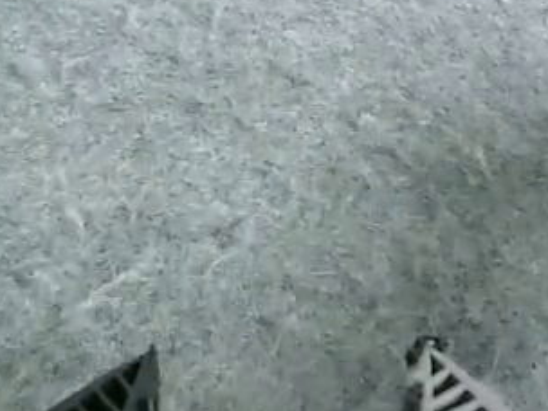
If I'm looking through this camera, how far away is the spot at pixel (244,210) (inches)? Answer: Its depth is about 9 inches.
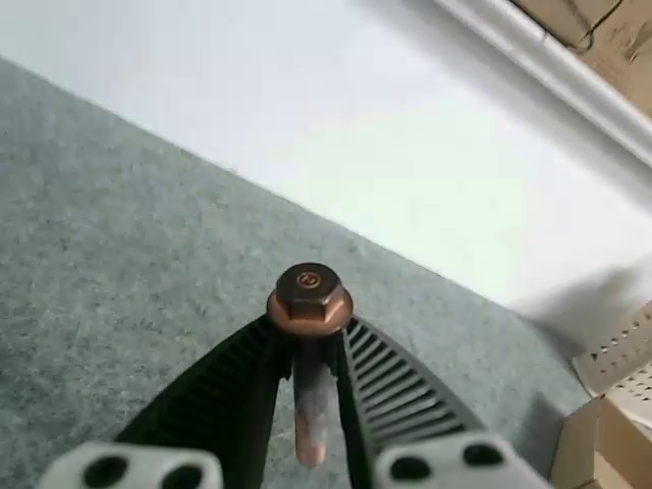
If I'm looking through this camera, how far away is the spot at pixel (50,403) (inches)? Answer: Its depth is about 9 inches.
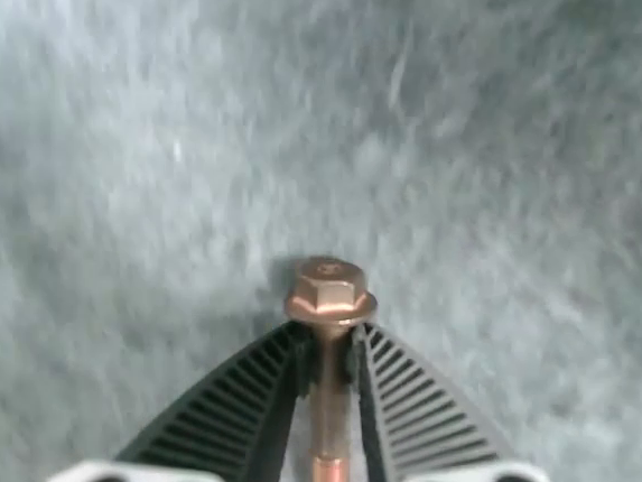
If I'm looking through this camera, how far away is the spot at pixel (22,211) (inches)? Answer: Its depth is about 5 inches.
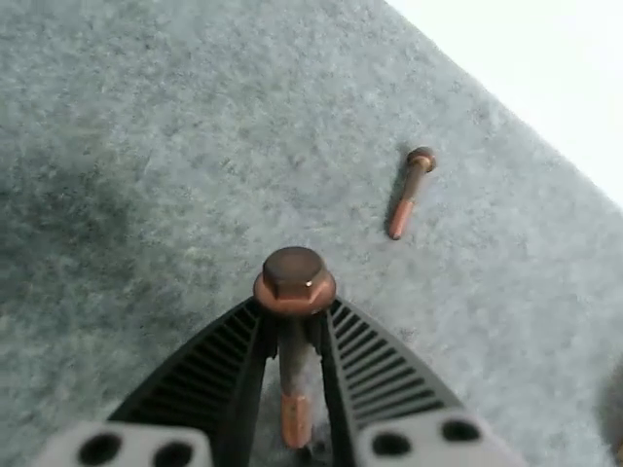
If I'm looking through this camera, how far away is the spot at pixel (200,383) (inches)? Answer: Its depth is about 4 inches.
